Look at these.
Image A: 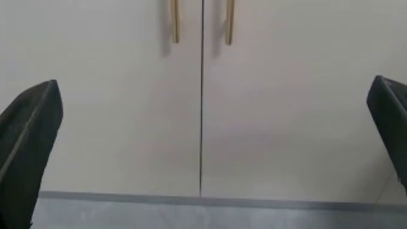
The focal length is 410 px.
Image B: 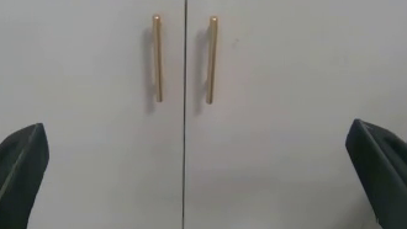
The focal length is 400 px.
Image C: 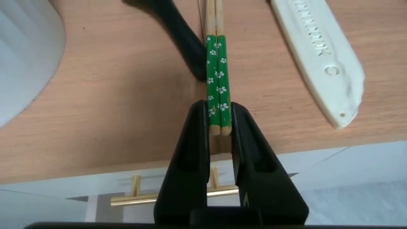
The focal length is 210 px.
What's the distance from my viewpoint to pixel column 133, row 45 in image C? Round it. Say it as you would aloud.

Eight inches.

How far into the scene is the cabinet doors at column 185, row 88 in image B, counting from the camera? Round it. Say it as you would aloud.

Twenty-seven inches.

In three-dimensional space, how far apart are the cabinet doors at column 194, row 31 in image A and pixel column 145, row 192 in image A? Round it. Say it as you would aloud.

Eighteen inches.

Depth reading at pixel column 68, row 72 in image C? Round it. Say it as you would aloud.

Eight inches.

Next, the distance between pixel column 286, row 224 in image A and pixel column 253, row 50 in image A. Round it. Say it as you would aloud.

Twenty-one inches.

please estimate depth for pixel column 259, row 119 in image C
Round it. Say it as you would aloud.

Seven inches.

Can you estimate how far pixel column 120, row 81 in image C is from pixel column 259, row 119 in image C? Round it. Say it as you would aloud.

Five inches.

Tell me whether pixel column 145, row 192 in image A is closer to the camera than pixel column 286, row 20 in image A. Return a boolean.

False

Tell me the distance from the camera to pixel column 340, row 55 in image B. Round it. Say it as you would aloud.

Twenty-six inches.

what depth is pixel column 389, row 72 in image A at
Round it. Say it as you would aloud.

Twenty-eight inches.

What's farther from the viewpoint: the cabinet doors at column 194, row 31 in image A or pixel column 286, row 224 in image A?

Pixel column 286, row 224 in image A.

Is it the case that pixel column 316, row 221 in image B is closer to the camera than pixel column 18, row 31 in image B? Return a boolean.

False

